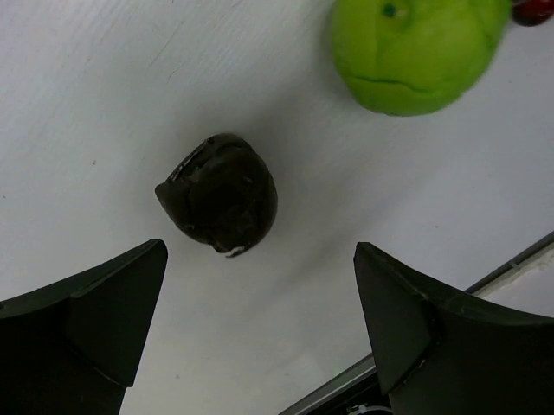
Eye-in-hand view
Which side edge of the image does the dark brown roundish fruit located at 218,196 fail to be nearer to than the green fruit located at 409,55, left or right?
Right.

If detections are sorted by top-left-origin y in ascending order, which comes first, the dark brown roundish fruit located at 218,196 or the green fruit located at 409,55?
The green fruit.

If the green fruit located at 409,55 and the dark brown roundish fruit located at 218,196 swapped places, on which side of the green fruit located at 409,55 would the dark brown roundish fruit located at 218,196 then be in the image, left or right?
Right.

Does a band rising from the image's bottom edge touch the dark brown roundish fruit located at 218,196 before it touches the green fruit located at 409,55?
Yes.

